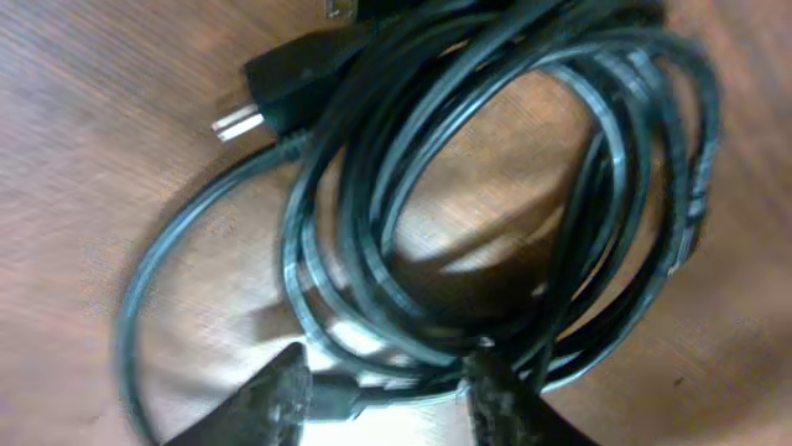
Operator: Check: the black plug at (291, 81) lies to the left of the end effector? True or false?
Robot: true
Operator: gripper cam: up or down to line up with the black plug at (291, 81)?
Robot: up
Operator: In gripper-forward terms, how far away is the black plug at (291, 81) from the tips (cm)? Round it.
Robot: around 3cm
